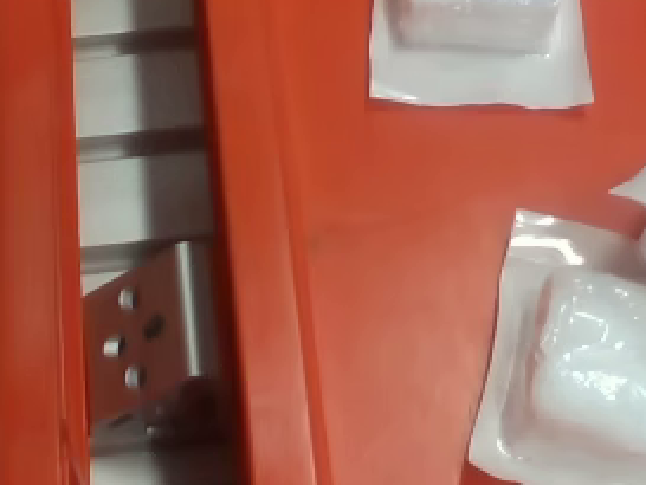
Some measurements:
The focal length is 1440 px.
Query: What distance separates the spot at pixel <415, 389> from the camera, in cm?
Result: 42.1
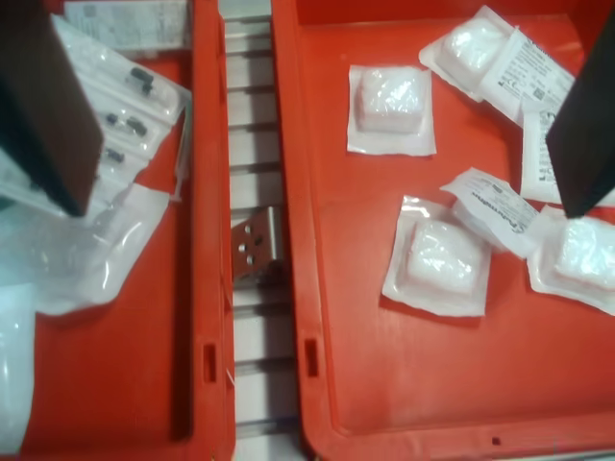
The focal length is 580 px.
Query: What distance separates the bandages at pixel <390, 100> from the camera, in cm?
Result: 46.3
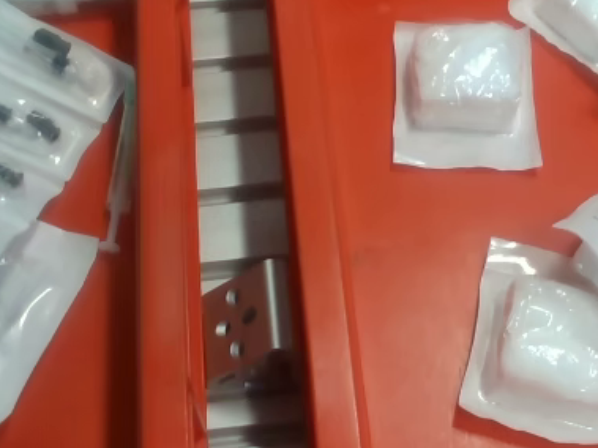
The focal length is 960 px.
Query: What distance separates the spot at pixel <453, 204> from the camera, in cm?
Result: 45.4
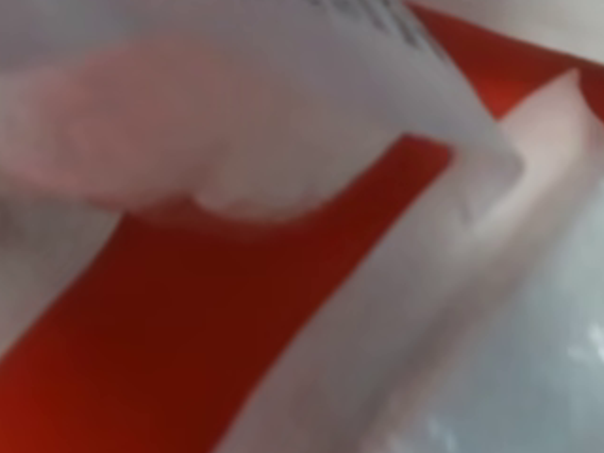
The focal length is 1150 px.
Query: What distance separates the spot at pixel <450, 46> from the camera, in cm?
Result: 13.8
